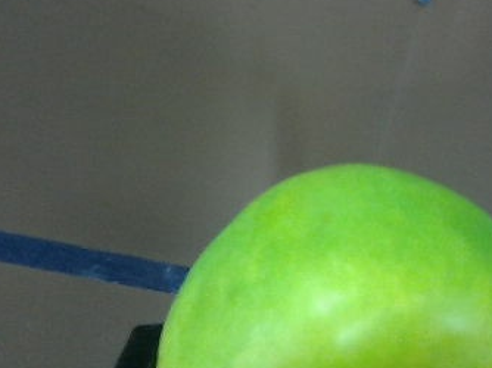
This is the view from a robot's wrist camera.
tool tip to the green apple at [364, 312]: 4.0 cm
